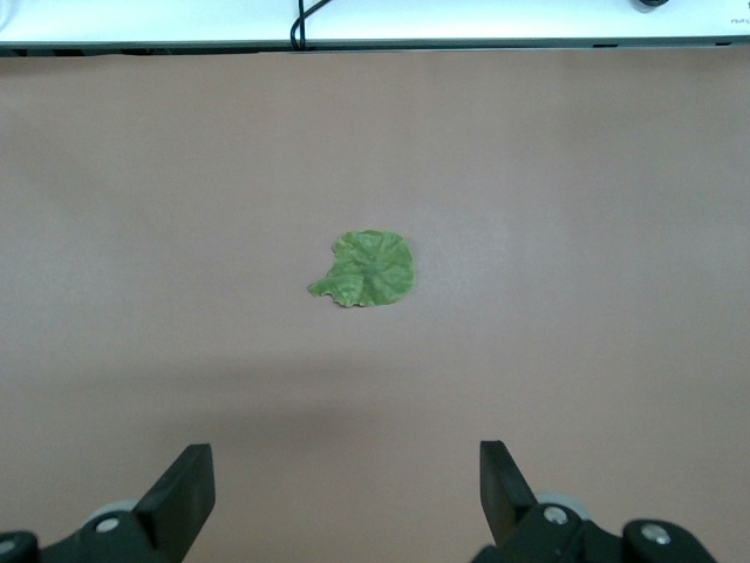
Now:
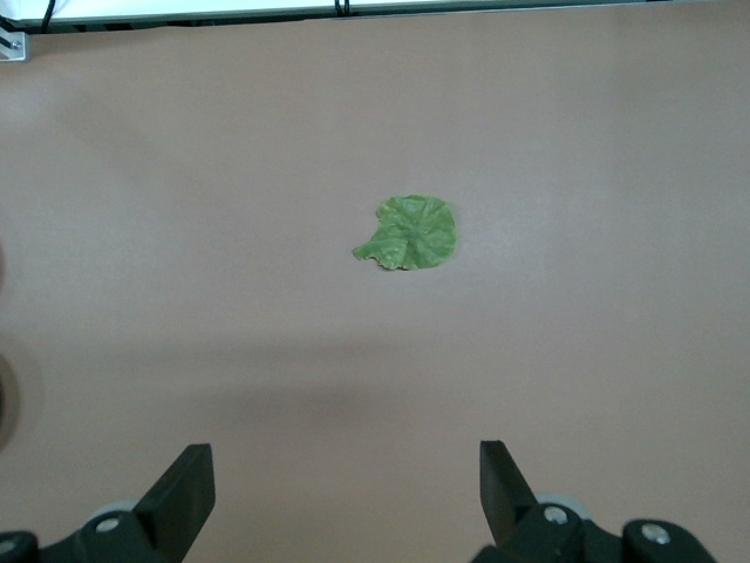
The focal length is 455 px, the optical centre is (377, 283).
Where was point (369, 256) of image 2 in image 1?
[325, 292]
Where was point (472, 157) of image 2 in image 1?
[429, 192]
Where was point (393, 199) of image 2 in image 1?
[349, 234]
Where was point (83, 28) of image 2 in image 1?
[24, 53]
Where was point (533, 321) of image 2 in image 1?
[493, 358]
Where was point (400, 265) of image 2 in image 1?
[356, 302]
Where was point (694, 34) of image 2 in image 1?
[636, 79]
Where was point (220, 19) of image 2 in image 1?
[171, 49]
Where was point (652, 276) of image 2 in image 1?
[607, 311]
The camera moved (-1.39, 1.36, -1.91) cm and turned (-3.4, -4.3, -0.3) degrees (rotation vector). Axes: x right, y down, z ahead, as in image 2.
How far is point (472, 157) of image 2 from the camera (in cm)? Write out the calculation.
Match in image 1: (429, 192)
Lens distortion: small
With the camera's turn undone = (429, 192) rotated by (3.4, 4.3, 0.3) degrees = (466, 163)
Disparity in x = 466 - 472 = -6 px, too small to triangulate
Depth ≈ 63.3 cm
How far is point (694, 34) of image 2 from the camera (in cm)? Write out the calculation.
Match in image 1: (636, 79)
Lens distortion: small
With the camera's turn undone = (636, 79) rotated by (3.4, 4.3, 0.3) degrees = (693, 36)
Disparity in y = 36 - 34 = 2 px, too small to triangulate
Depth ≈ 61.9 cm
